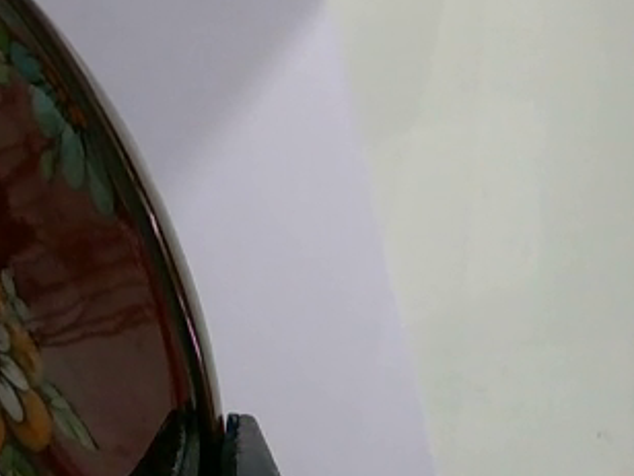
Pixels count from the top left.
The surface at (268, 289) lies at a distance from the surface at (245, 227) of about 73 millimetres.
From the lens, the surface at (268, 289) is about 896 millimetres away.
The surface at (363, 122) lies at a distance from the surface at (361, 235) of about 129 millimetres.
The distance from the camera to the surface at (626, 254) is 1064 millimetres.
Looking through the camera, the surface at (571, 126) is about 1034 millimetres away.
